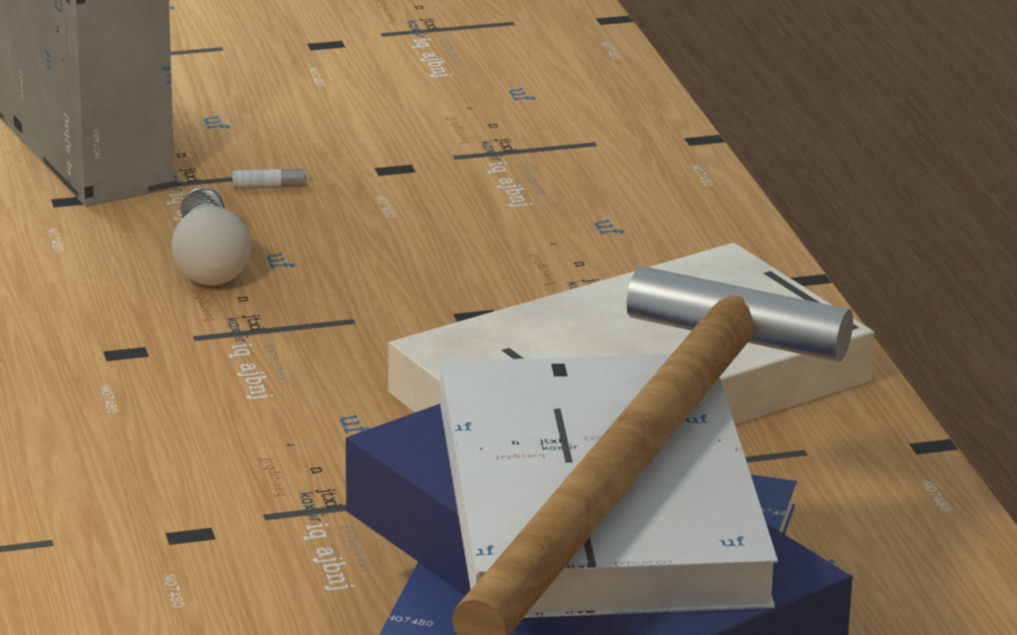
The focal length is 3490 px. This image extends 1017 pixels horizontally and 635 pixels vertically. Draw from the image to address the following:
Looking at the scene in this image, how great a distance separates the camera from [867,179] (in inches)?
170.78

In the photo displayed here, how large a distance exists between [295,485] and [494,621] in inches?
14.46

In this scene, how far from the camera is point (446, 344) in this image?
1893 millimetres

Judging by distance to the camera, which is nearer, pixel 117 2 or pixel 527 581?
pixel 527 581

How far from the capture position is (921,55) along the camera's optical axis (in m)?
4.689

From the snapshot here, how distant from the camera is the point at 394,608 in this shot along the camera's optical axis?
64.41 inches

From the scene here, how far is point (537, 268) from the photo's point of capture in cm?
204.7

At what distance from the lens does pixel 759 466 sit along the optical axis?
6.053 feet

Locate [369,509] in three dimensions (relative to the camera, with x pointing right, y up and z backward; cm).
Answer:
(-6.7, -9.3, -169.4)

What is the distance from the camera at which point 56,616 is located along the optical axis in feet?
5.589

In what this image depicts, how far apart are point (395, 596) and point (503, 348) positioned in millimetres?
211

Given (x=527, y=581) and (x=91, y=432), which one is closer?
(x=527, y=581)

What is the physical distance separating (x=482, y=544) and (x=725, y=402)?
6.99 inches

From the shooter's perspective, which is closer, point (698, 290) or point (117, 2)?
point (698, 290)

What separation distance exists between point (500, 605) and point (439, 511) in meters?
0.178

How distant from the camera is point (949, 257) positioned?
4.149 meters

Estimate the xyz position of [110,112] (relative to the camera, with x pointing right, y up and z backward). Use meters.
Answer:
(-0.238, 0.123, -2.090)
